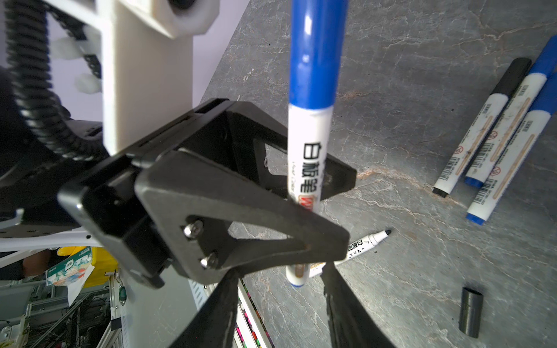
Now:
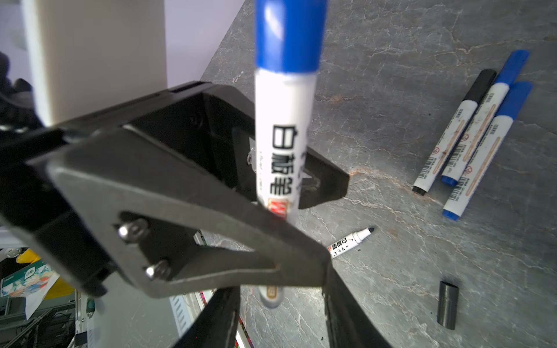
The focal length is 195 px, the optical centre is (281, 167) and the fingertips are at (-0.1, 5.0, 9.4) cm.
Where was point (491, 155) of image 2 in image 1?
[524, 155]
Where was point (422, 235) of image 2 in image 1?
[443, 238]
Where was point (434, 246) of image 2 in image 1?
[457, 251]
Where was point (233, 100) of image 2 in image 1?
[252, 114]
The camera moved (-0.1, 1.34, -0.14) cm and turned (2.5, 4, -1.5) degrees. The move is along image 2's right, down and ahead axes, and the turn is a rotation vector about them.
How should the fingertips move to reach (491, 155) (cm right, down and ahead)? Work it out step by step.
Match in image 1: (524, 155)
Lens distortion: small
Corrected for the turn = (524, 155) rotated by (-2.5, -4, 1.5) degrees = (492, 170)
Shift in y = 170 - 155 = 15 px
Pixels from centre = 170 - 167 = 3 px
Depth = (focal length * move down - pixels from centre * move ahead) / shift = (195 * 1.34 - 3 * (-0.14)) / 15 = (261.3 - (-0.42)) / 15 = 261.72 / 15 = 17.4 cm
Right of the camera = (x - centre x) * depth / focal length = (491 - 281) * 17.4 / 195 = 18.7 cm
Down from the camera = (y - centre y) * depth / focal length = (155 - 167) * 17.4 / 195 = -1.1 cm
From the fingertips = (right, down, depth) - fingertips = (18.7, -1.1, 17.4) - (-0.1, 5.0, 9.4) = (18.8, -6.1, 8.0) cm
Would closing now pinch that exact spot? no
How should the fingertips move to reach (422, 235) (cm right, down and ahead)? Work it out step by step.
Match in image 1: (443, 238)
Lens distortion: small
Corrected for the turn = (443, 238) rotated by (-2.5, -4, 1.5) degrees = (422, 248)
Shift in y = 248 - 235 = 13 px
Pixels from centre = 248 - 167 = 81 px
Depth = (focal length * move down - pixels from centre * move ahead) / shift = (195 * 1.34 - 81 * (-0.14)) / 13 = (261.3 - (-11.34)) / 13 = 272.64 / 13 = 21.0 cm
Right of the camera ~ 15.2 cm
Down from the camera ~ 6.8 cm
From the fingertips = (right, down, depth) - fingertips = (15.2, 6.8, 21.0) - (-0.1, 5.0, 9.4) = (15.3, 1.8, 11.6) cm
Would closing now pinch that exact spot? no
